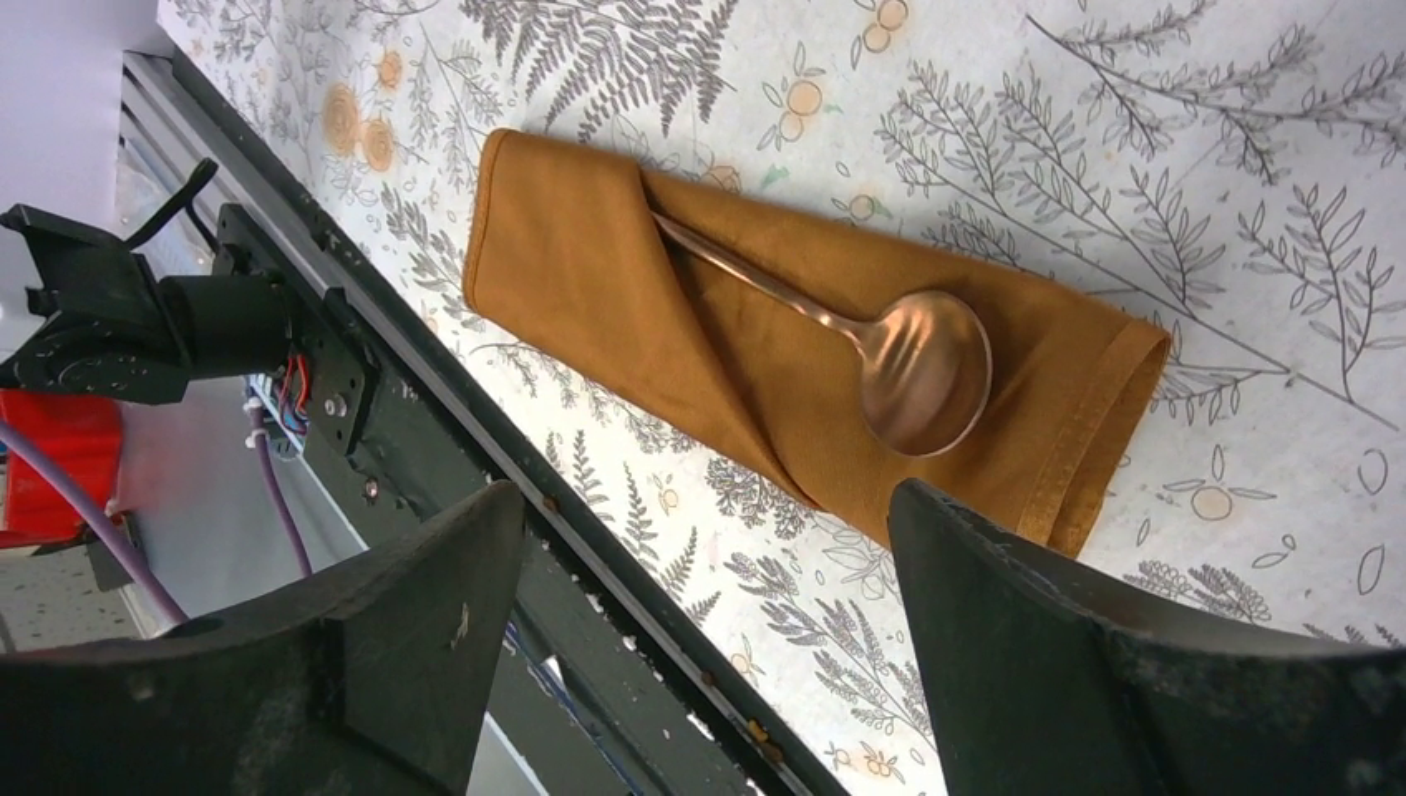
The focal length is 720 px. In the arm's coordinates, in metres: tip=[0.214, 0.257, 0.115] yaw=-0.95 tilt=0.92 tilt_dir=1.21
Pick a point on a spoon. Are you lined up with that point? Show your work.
Spoon: at (924, 347)
Where the gripper would land if lowered straight down: (878, 429)
Error right in the image ≈ 0.013 m
Error up in the image ≈ 0.025 m
Image right, in the arm's axes = (cos(yaw), sin(yaw)) = (cos(-0.95), sin(-0.95)) = (0.582, -0.813)
Image up, in the arm's axes = (-sin(yaw), cos(yaw)) = (0.813, 0.582)
Move = error right × image right + error up × image up = 0.013 × (0.582, -0.813) + 0.025 × (0.813, 0.582) = (0.028, 0.004) m
Goal = tip + move = (0.214, 0.257) + (0.028, 0.004) = (0.242, 0.261) m
Distance to move = √(0.028² + 0.004²) = 0.028 m
Lined up (within 0.02 m)? 0.028 ≥ 0.02, so no
